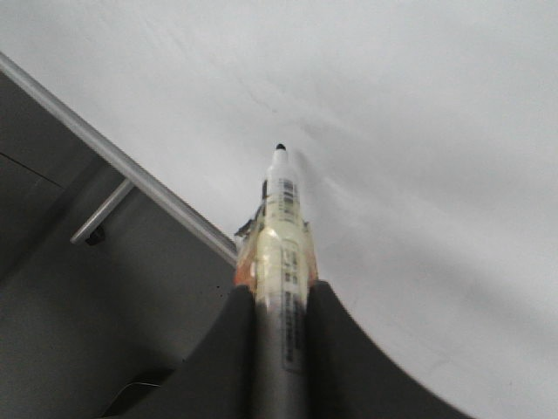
[request] What's the distance from my viewpoint to the spot at pixel column 435, row 374?
[reply] About 0.228 metres from the camera.
[request] Calculate the distance from the spot at pixel column 520, row 346 to the spot at pixel column 435, row 374.
[reply] Roughly 0.056 metres.
[request] Camera distance of the black-tipped marker at column 282, row 227?
[reply] Estimated at 0.137 metres.
[request] The spot at pixel column 219, row 51 or the spot at pixel column 409, row 147, farther from camera?
[reply] Looks like the spot at pixel column 219, row 51.
